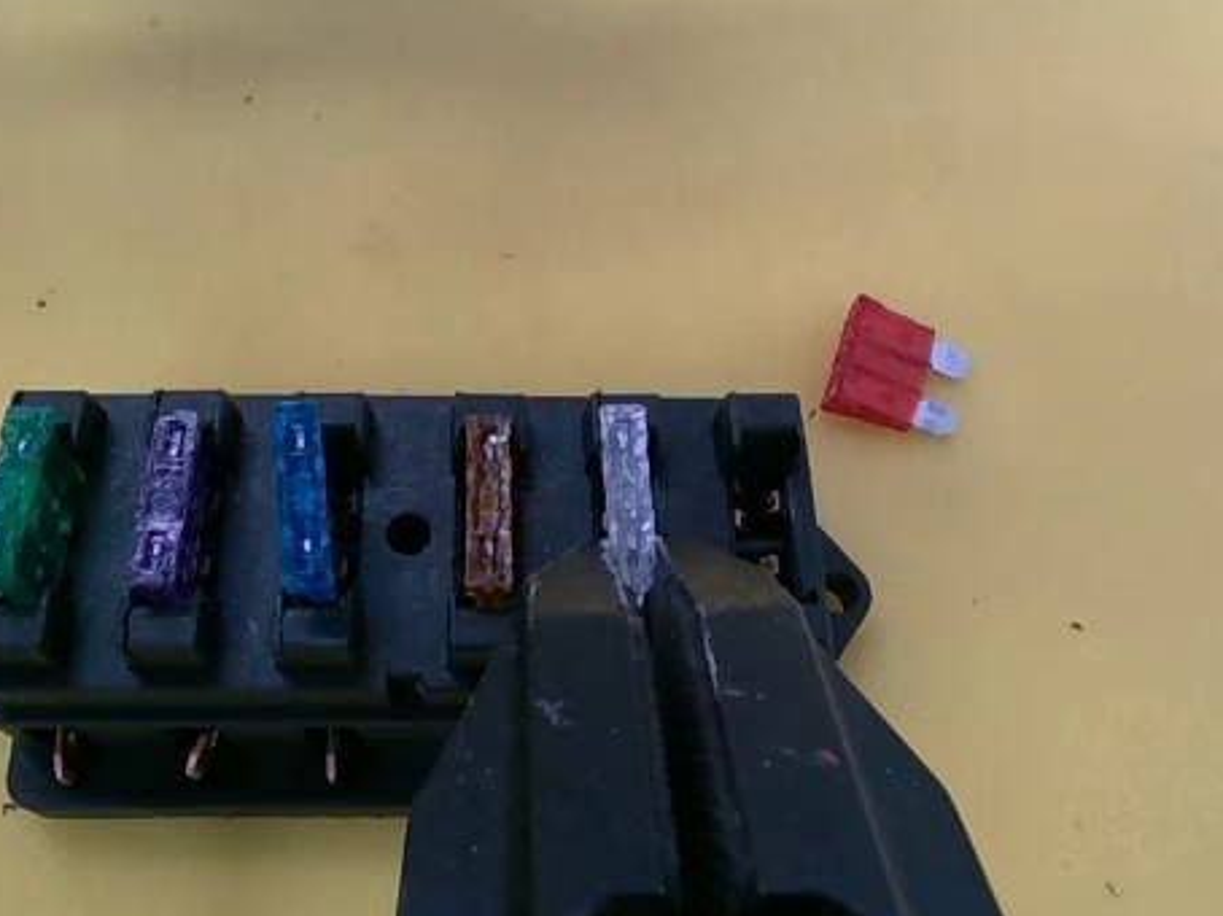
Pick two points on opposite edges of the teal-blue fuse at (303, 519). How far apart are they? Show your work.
Physical size ~ 2.2 cm
Edge pixels: (294, 401), (311, 603)
Size in the image = sqrt((311 - 294)**2 + (603 - 401)**2) = 203 px
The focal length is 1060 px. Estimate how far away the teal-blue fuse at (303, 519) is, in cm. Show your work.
Depth = focal length * physical size / size in the image = 1060 * 2.2 / 203 = 11.5 cm
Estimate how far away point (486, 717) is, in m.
0.071
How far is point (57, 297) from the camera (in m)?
0.160
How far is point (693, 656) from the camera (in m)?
0.074
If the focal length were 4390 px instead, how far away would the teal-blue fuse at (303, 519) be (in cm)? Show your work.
Depth = focal length * physical size / size in the image = 4390 * 2.2 / 203 = 47.6 cm
